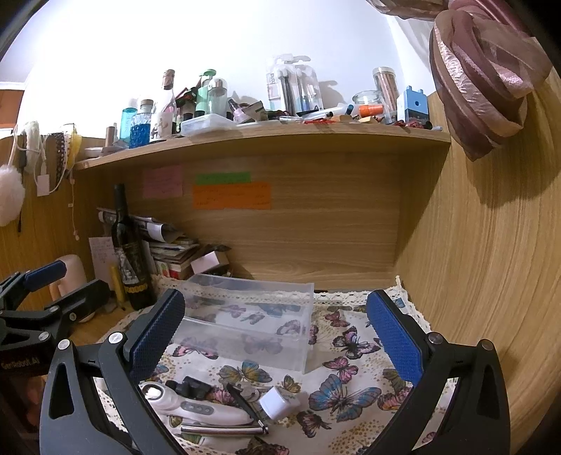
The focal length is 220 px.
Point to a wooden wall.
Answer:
(491,263)

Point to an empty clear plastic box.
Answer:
[245,326]

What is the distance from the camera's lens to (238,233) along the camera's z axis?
1.762ft

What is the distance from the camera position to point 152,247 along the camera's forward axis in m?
0.452

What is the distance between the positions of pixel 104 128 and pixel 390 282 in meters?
1.055

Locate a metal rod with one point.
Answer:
(221, 429)

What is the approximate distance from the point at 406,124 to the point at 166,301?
33.5 centimetres

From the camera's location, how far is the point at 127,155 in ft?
0.989

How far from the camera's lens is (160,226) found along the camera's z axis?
1.417 ft

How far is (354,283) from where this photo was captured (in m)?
0.522

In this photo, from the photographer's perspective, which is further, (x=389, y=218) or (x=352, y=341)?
(x=389, y=218)

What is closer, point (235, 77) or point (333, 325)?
point (333, 325)

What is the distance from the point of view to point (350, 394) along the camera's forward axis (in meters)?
0.215

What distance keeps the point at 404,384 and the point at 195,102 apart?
0.674 m

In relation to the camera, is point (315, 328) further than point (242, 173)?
No

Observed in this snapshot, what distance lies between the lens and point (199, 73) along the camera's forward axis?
39.9 cm

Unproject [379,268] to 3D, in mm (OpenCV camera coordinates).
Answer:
(266, 93, 503)

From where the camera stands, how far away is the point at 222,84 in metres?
0.357

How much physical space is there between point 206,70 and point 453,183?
54.6cm

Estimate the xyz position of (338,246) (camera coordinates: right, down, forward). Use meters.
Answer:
(0.152, 0.034, 0.508)
